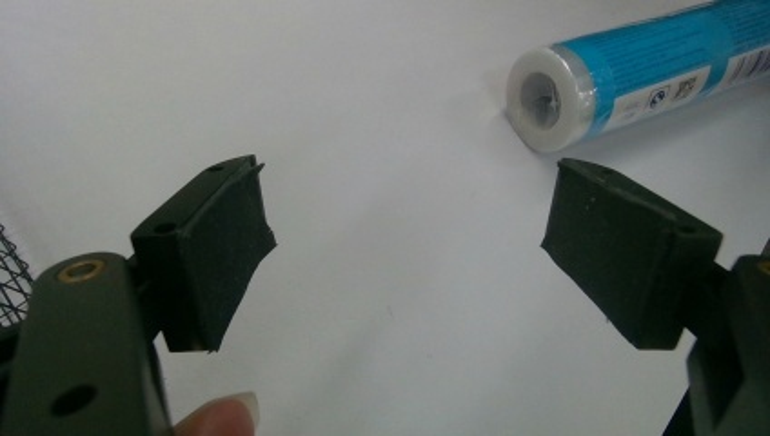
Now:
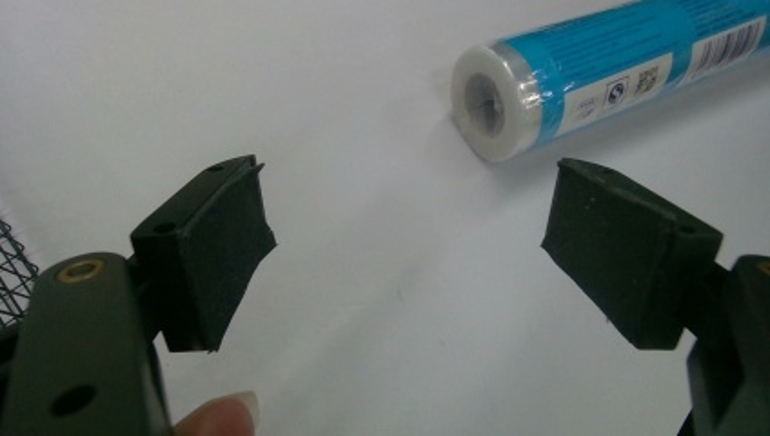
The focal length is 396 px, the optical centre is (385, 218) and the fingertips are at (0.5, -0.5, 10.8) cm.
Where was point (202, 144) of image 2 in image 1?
[208, 144]
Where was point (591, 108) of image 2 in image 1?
[634, 111]
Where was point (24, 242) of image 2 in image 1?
[17, 242]
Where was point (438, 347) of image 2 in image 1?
[438, 351]
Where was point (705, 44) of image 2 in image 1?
[740, 59]
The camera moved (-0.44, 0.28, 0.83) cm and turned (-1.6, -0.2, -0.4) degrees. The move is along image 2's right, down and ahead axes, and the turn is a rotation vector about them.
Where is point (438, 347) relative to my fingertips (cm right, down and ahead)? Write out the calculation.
In image 1: (438, 351)
Lens distortion: small
Corrected for the turn = (438, 351) rotated by (1.6, 0.2, 0.4) degrees = (438, 339)
Parallax in y = 339 − 347 = -8 px, too small to triangulate
Depth by eye ≈ 17.4 cm
Right of the camera = (x − centre x) × depth / focal length = (438 − 385) × 17.4 / 396 = 2.3 cm
Down from the camera = (y − centre y) × depth / focal length = (347 − 218) × 17.4 / 396 = 5.7 cm
From the fingertips = (right, down, depth) − fingertips = (2.3, 5.7, 17.4) − (0.5, -0.5, 10.8) = (1.8, 6.2, 6.6) cm
Is that point where the fingertips would close? no
